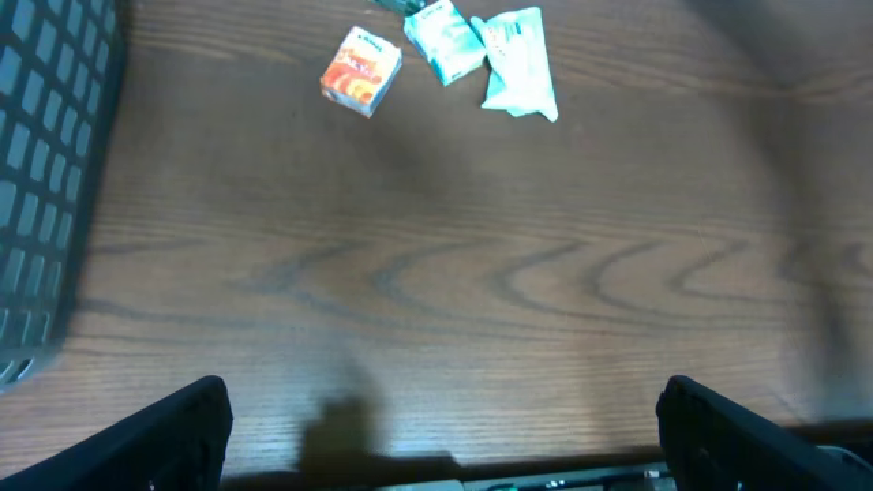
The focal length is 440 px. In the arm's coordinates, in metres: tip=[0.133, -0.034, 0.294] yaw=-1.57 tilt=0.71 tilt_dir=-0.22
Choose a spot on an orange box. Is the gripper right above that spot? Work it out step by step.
Orange box: pixel (364, 66)
Where the gripper would land: (369, 364)
Error right in the picture ≈ -0.020 m
Error up in the picture ≈ 0.274 m
Picture right, in the arm's axes = (cos(yaw), sin(yaw)) = (cos(-1.57), sin(-1.57)) = (0.001, -1.000)
Picture up, in the arm's axes = (-sin(yaw), cos(yaw)) = (1.000, 0.001)
Move = error right × picture right + error up × picture up = -0.020 × (0.001, -1.000) + 0.274 × (1.000, 0.001) = (0.274, 0.020) m
Goal = tip + move = (0.133, -0.034) + (0.274, 0.020) = (0.407, -0.014) m
Length of the move = √(0.274² + 0.020²) = 0.275 m
Lined up (within 0.02 m)? 0.275 ≥ 0.02, so no
